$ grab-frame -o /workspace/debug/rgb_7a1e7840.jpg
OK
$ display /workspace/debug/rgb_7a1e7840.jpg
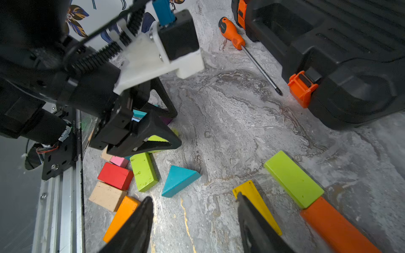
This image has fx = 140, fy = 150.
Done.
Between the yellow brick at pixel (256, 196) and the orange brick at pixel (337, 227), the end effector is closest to the yellow brick.
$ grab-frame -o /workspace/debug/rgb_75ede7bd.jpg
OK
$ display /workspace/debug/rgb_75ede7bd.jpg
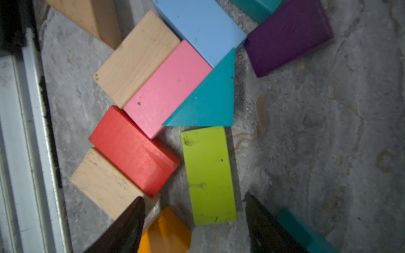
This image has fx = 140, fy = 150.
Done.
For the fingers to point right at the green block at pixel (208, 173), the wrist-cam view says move up.
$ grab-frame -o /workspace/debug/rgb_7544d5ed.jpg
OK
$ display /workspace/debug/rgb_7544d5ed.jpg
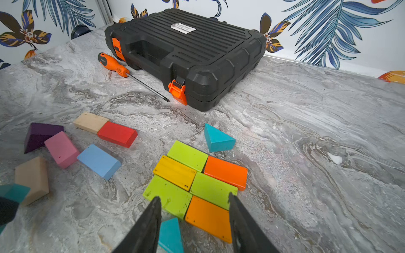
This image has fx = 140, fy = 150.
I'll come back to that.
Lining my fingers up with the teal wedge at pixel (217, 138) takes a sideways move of 3 centimeters to the right.
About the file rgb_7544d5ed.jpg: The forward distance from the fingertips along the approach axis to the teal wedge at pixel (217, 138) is 13 centimeters.
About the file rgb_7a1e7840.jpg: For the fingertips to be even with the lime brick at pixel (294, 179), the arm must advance 7 centimeters.
